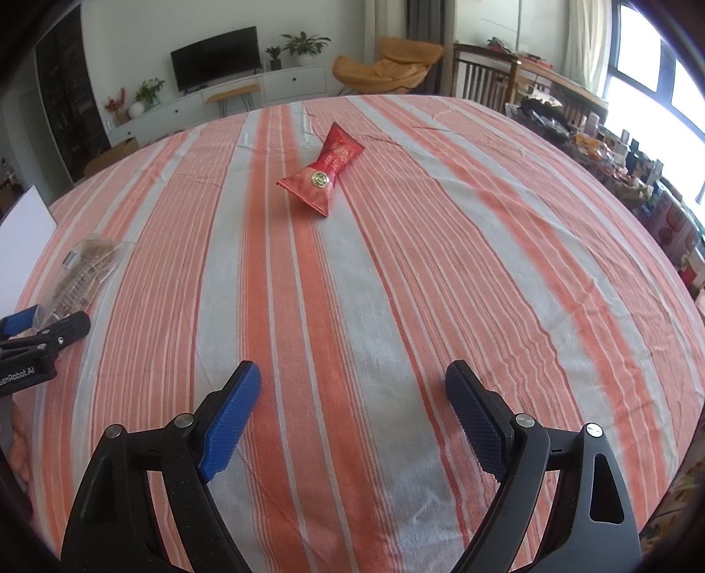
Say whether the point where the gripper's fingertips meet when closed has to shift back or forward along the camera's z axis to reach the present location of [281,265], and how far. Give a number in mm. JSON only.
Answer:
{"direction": "forward", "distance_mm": 33}

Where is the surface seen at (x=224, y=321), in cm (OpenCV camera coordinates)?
(-6.8, 1.6, 13.8)

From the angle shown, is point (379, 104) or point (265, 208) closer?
point (265, 208)

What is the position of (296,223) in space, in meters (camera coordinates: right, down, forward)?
(-0.037, -0.049, 0.186)

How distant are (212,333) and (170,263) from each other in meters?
0.080

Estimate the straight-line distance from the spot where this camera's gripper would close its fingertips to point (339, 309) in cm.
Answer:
3.1

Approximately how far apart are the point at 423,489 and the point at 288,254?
0.148m

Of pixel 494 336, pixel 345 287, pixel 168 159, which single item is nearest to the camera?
pixel 494 336

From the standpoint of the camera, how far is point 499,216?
0.188 m

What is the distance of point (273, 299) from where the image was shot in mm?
146

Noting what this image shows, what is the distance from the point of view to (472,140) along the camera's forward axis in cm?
29.2

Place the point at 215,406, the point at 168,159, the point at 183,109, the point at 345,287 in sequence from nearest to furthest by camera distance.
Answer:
the point at 215,406 < the point at 345,287 < the point at 168,159 < the point at 183,109

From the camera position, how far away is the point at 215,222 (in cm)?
19.4

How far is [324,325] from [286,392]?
3.9cm

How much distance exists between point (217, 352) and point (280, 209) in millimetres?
119

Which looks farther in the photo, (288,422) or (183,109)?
(183,109)

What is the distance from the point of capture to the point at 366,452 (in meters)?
0.097

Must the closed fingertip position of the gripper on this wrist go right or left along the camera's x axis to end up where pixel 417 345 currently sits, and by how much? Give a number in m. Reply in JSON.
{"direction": "right", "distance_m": 0.032}

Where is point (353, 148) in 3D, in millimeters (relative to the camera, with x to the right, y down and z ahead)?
(5, -136, 232)

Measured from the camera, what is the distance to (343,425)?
10.5cm

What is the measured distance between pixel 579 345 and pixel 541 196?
170 millimetres

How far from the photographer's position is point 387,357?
4.88 inches

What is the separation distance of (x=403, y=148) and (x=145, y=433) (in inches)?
12.29

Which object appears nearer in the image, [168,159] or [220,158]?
[220,158]

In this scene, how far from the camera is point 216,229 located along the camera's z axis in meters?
0.189

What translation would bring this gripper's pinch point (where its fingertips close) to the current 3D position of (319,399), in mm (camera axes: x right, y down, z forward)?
(-14, 10, -17)

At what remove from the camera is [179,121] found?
188.5 centimetres
